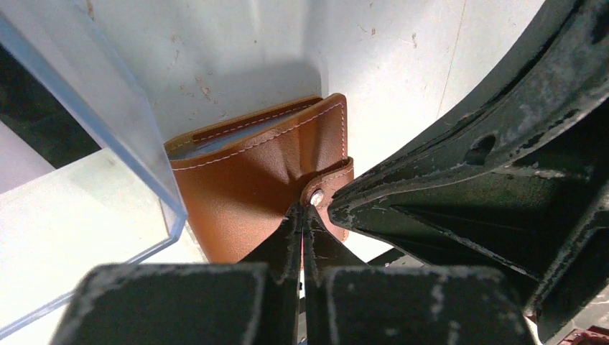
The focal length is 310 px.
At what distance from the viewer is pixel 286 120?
120mm

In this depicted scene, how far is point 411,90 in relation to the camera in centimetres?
16.6

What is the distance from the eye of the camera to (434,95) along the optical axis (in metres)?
0.18

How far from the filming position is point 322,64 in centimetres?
12.9

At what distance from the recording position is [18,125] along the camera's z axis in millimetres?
75

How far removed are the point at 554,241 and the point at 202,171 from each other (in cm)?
10.9

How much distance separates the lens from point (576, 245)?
0.07 m

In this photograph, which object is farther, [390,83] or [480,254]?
[390,83]

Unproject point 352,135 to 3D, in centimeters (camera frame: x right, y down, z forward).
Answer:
(2.4, -2.0, 16.4)

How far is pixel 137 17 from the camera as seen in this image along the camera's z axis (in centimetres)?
9.0

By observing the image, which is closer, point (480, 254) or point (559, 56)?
point (559, 56)

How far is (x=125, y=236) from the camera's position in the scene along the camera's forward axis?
0.434 feet

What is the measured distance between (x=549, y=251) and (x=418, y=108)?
11.0 centimetres

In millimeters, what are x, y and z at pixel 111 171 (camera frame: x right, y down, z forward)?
(-72, -1, 113)

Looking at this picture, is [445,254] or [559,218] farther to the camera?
[445,254]

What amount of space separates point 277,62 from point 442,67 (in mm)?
98

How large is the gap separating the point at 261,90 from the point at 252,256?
68 millimetres
